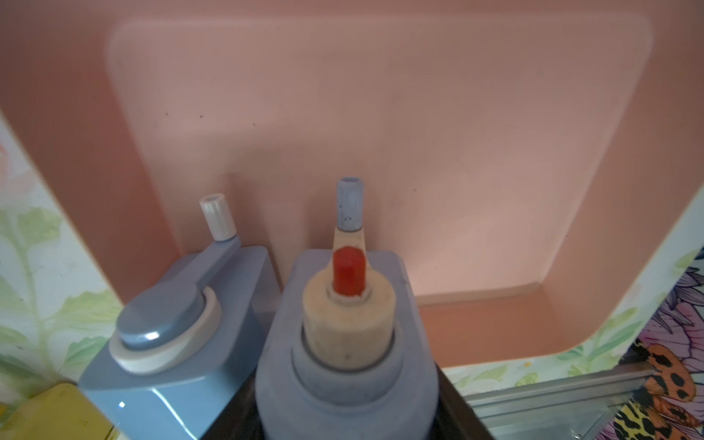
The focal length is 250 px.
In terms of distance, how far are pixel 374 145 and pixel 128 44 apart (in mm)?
110

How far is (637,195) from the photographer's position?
132 millimetres

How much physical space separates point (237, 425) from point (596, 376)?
397 mm

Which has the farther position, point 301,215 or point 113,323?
point 113,323

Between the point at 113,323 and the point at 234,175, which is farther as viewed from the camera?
the point at 113,323

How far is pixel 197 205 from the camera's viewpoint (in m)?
0.134

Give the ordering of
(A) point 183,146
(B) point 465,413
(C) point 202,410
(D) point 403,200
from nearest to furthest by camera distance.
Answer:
(B) point 465,413 < (C) point 202,410 < (A) point 183,146 < (D) point 403,200

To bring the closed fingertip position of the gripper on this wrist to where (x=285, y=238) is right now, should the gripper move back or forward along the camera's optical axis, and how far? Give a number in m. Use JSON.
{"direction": "forward", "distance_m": 0.053}

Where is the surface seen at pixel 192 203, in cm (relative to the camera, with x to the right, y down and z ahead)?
(-8.2, -1.2, 13.3)

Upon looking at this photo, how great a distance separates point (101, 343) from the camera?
0.177m

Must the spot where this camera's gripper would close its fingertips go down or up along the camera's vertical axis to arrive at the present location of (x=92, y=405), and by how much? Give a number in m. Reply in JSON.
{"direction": "down", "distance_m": 0.082}

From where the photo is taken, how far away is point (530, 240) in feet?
0.547

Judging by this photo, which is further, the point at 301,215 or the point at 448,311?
the point at 448,311

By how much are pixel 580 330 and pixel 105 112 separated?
28.8 cm

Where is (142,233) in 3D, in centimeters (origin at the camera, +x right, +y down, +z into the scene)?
(-9.9, 0.2, 12.0)

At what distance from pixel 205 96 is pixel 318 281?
9.6cm

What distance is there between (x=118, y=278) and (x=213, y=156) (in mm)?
66

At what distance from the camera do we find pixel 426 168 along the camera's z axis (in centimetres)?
13.6

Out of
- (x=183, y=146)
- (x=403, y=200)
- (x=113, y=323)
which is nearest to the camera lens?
(x=183, y=146)

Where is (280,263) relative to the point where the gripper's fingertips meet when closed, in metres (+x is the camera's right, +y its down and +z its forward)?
(-0.042, -0.030, 0.061)

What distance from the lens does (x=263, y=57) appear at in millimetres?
105

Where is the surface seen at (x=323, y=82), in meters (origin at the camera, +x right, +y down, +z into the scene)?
(-0.010, -0.062, 0.112)

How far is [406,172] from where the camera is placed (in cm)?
13.6

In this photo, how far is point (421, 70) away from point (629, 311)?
284 mm

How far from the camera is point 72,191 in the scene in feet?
0.299

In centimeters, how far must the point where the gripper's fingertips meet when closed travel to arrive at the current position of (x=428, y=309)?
11.2

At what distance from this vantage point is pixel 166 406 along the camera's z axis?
0.088m
